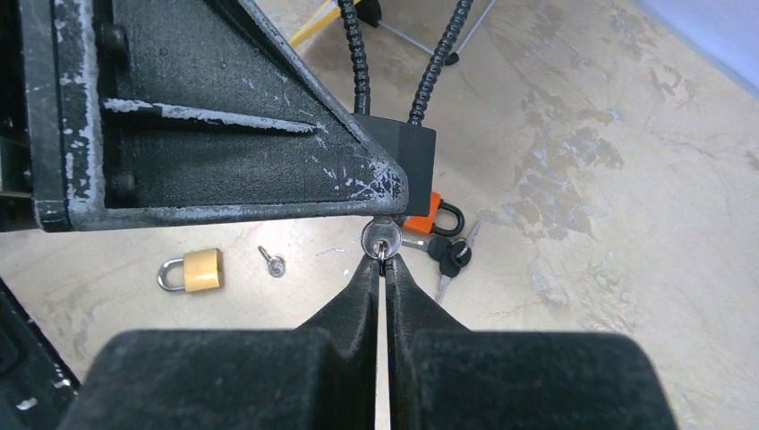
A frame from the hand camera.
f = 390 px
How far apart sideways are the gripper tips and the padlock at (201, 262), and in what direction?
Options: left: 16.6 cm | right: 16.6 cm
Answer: left: 16.6 cm
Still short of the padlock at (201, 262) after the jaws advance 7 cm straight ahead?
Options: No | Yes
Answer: Yes
